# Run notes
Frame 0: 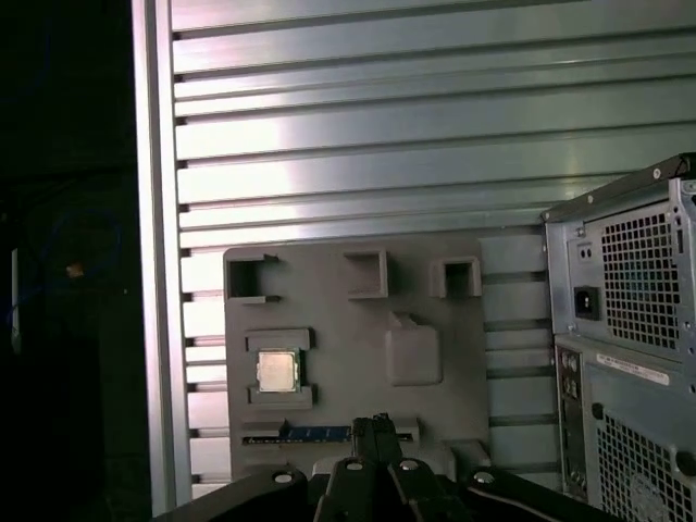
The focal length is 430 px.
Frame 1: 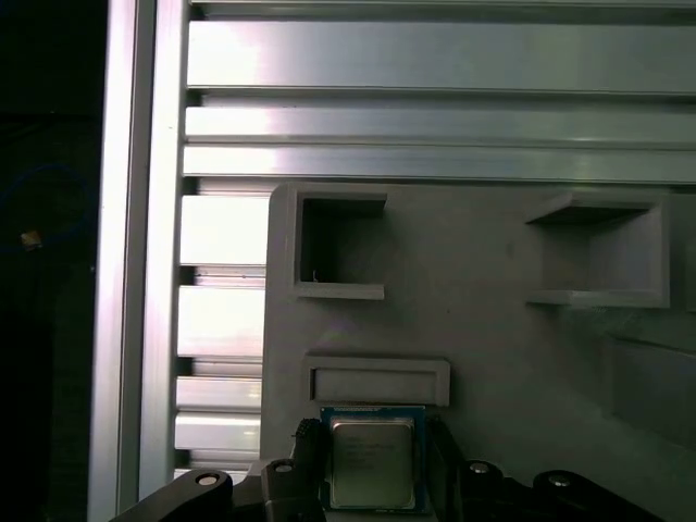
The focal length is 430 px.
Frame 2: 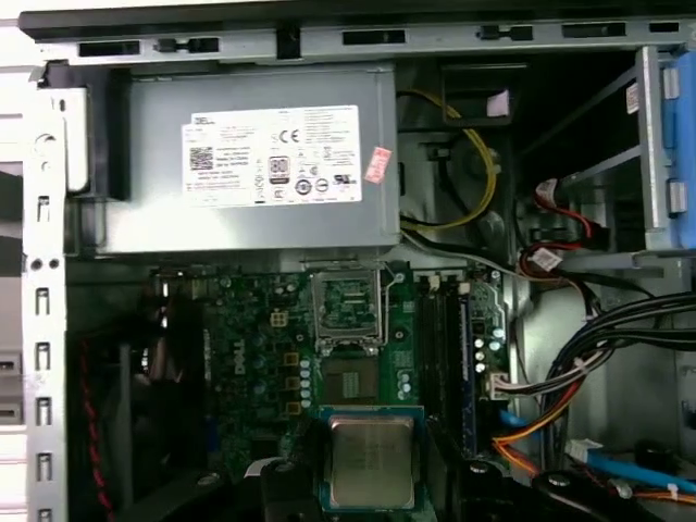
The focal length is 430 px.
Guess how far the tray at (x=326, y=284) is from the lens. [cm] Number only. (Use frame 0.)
36.7
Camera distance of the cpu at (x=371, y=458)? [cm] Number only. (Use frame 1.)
14.4
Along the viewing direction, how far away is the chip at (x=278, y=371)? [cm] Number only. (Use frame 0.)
35.3
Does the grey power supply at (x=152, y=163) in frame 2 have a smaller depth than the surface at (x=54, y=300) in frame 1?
yes
